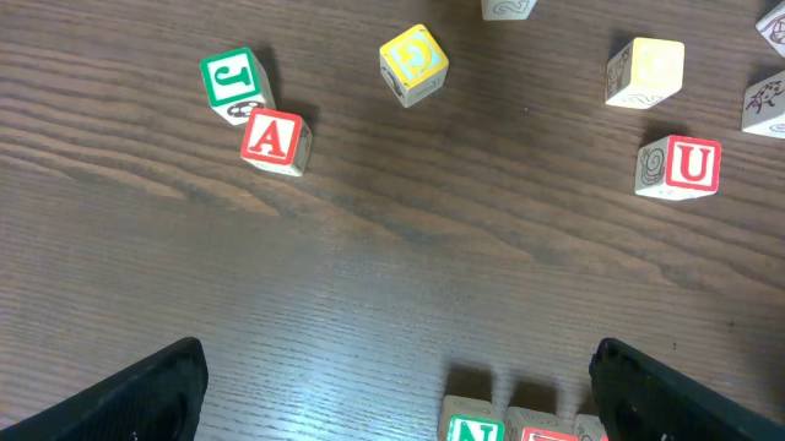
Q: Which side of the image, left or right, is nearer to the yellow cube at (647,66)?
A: right
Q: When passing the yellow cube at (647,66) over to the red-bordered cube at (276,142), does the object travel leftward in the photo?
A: yes
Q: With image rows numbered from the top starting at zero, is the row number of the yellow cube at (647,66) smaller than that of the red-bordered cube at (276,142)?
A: yes
